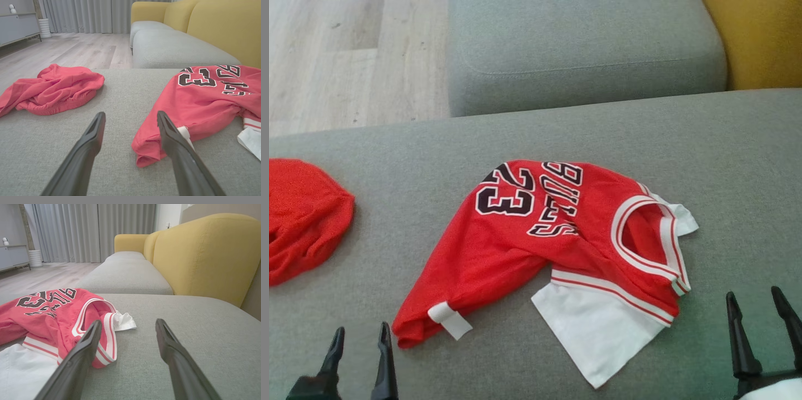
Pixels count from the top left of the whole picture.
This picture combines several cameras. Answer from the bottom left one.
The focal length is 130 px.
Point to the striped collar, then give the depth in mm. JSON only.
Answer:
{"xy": [107, 335], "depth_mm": 249}

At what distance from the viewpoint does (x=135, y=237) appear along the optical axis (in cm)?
280.8

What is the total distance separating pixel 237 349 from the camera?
256 millimetres

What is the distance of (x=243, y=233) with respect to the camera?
21.99 inches

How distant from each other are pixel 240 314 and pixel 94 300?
16.78 inches

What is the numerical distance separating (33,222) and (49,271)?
1691mm

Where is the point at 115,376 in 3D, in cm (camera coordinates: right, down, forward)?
(-2.3, 11.5, 19.9)

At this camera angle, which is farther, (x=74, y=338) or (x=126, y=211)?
(x=126, y=211)

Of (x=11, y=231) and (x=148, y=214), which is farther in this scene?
(x=148, y=214)

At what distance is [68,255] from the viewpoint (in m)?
3.793

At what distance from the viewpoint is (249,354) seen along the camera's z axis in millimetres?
245

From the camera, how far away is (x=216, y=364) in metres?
0.222

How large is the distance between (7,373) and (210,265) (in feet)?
2.414

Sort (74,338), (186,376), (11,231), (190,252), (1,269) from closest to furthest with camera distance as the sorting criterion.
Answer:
(186,376) → (74,338) → (190,252) → (1,269) → (11,231)

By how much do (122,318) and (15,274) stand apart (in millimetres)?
3078

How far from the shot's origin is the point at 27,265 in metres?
3.033

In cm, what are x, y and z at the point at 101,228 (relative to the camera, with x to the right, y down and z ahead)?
(-76.1, -187.8, 356.3)

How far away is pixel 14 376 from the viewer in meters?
0.188
